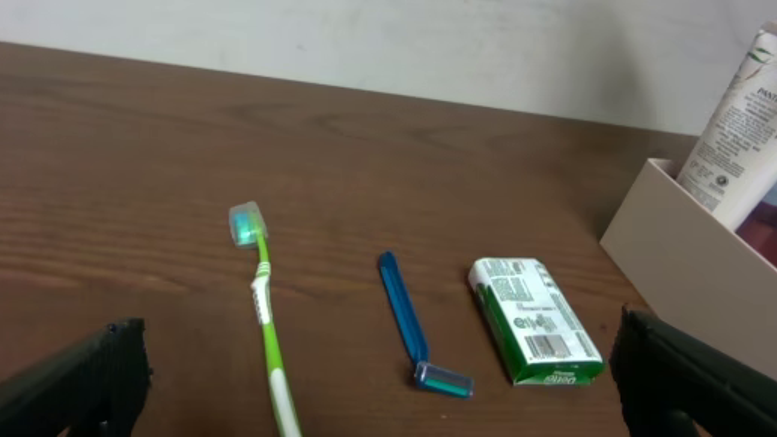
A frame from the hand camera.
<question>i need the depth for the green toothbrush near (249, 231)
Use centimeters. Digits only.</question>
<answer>34.5</answer>
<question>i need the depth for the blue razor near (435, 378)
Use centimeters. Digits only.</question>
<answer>27.4</answer>
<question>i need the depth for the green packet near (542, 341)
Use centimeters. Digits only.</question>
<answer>29.2</answer>
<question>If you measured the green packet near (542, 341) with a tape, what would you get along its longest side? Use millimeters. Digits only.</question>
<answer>85</answer>
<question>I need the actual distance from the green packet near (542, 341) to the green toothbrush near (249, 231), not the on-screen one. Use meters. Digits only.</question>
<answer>0.205</answer>
